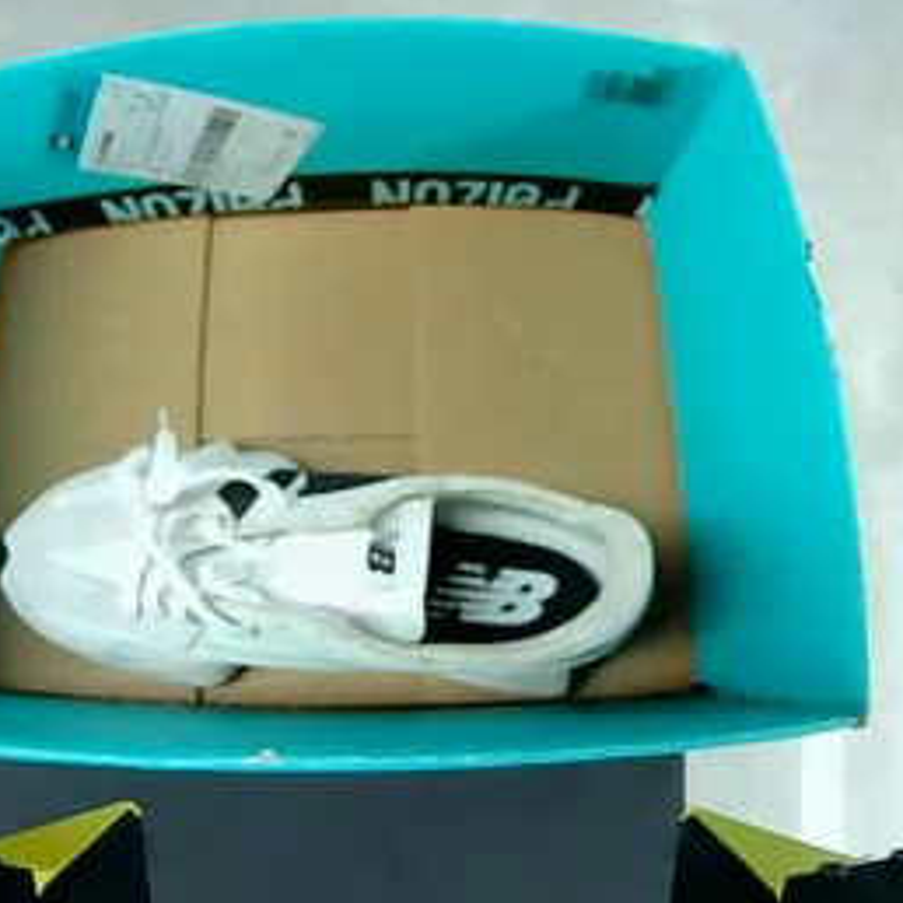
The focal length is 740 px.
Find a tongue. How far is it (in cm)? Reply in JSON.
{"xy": [365, 572], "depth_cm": 26.3}
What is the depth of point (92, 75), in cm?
25.2
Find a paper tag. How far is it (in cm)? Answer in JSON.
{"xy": [166, 134], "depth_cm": 30.5}
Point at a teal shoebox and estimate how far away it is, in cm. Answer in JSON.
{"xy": [428, 110], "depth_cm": 30.2}
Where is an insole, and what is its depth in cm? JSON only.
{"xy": [498, 589], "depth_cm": 32.1}
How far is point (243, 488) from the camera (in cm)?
28.9
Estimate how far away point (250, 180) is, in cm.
35.1
